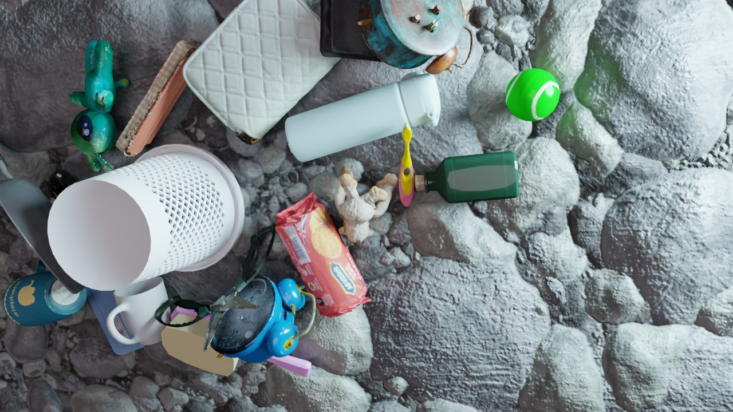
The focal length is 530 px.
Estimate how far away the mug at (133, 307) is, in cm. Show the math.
Opposite edges: (144, 280), (144, 345)
Physical size parallel to the image plane: about 9.8 cm
Size in the image = 345 - 280 = 65 px
Distance from the camera = focal length * physical size / size in the image = 530 * 9.8 / 65 = 79.9 cm
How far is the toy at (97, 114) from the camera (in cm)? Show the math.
Opposite edges: (109, 44), (88, 161)
Physical size parallel to the image plane: about 17.4 cm
Size in the image = sqrt((109 - 88)^2 + (161 - 44)^2) = 119 px
Distance from the camera = focal length * physical size / size in the image = 530 * 17.4 / 119 = 77.5 cm
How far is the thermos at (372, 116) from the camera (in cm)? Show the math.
Opposite edges: (286, 137), (440, 95)
Physical size parallel to the image plane: about 21.3 cm
Size in the image = sqrt((440 - 286)^2 + (137 - 95)^2) = 160 px
Distance from the camera = focal length * physical size / size in the image = 530 * 21.3 / 160 = 70.6 cm
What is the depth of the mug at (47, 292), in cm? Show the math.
Opposite edges: (17, 279), (73, 314)
Physical size parallel to the image plane: about 10.1 cm
Size in the image = sqrt((73 - 17)^2 + (314 - 279)^2) = 66 px
Distance from the camera = focal length * physical size / size in the image = 530 * 10.1 / 66 = 81.1 cm
